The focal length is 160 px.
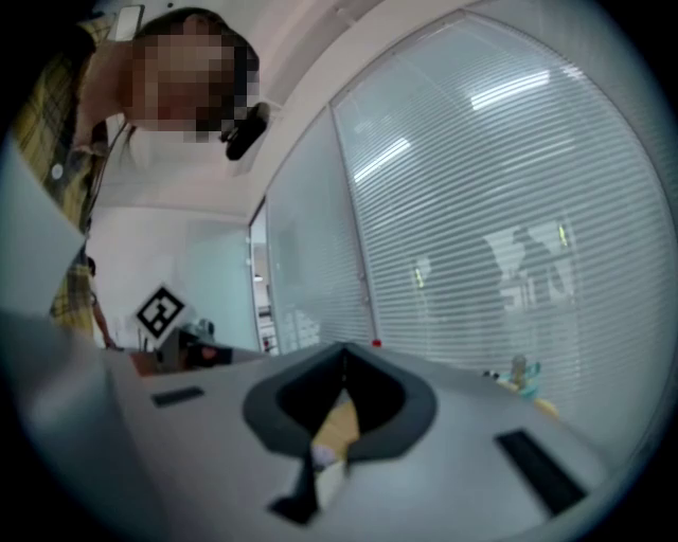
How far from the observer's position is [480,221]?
1.136 feet

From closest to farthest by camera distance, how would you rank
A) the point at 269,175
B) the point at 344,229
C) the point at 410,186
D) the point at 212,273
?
1. the point at 410,186
2. the point at 344,229
3. the point at 269,175
4. the point at 212,273

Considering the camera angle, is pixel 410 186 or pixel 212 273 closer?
pixel 410 186

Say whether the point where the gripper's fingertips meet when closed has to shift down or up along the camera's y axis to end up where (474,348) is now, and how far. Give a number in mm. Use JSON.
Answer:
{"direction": "down", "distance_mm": 175}

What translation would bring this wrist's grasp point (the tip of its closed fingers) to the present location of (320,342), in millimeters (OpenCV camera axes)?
(-115, 383, 764)

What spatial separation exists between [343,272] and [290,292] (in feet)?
1.93

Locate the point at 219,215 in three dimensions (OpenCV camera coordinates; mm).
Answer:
(-1950, -832, 2136)

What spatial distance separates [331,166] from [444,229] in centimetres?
71.2

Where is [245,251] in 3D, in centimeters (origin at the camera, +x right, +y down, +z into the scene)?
(-151.9, -25.0, 229.6)

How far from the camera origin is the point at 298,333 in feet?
3.52

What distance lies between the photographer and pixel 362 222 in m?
0.66

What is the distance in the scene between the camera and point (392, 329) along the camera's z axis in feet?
1.79

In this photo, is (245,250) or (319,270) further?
(245,250)

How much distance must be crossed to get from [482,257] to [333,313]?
66.3 centimetres

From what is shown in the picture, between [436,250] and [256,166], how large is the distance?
2.89 m

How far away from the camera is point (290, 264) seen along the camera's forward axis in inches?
45.01

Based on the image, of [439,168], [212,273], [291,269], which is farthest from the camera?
[212,273]

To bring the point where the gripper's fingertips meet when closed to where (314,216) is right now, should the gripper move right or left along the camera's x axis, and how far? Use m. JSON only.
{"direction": "left", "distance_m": 0.158}

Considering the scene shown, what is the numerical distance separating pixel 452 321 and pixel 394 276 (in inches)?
9.33

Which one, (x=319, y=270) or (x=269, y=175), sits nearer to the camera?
(x=319, y=270)

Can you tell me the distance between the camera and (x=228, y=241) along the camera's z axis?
84.62 inches

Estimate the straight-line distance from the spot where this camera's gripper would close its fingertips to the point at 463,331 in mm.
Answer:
460

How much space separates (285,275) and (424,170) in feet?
3.67

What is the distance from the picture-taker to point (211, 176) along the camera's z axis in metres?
2.12

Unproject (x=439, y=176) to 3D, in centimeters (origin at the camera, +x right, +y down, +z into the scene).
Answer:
(31.1, -29.1, 42.4)

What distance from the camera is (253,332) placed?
2.08 metres

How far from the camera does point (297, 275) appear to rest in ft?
3.51
